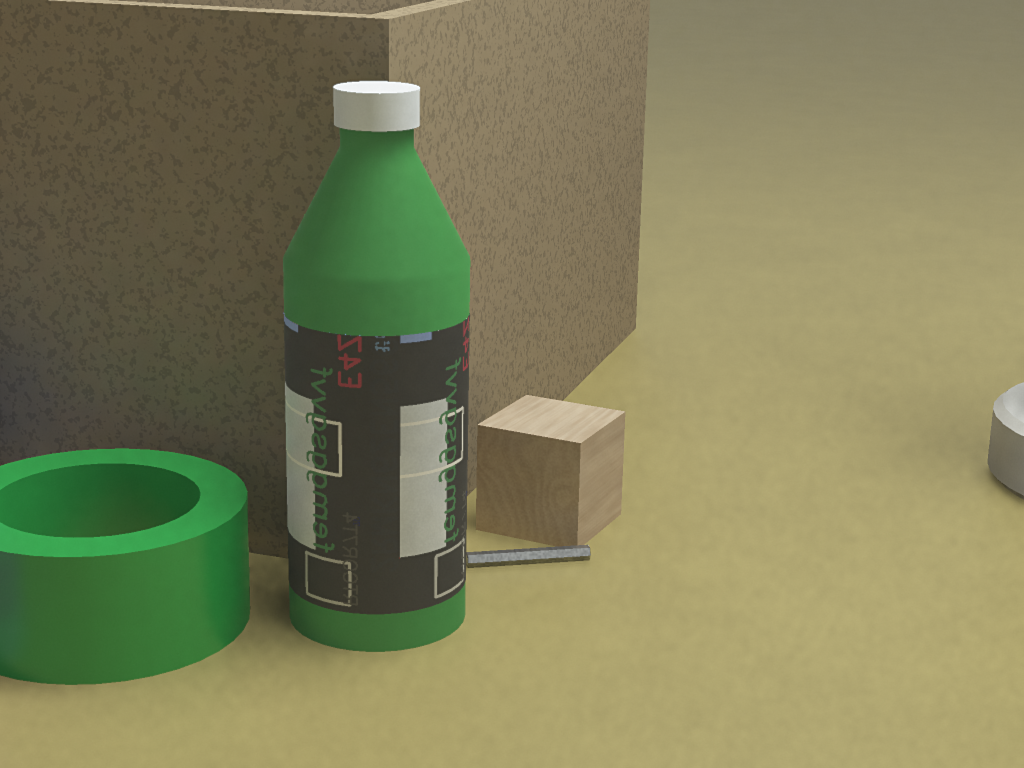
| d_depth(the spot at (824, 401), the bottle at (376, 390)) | 0.328 m |
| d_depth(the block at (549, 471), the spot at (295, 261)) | 0.118 m |
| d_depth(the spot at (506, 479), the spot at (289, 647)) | 0.099 m |
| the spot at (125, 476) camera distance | 0.684 m |
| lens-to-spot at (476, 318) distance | 0.774 m |
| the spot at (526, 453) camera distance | 0.730 m |
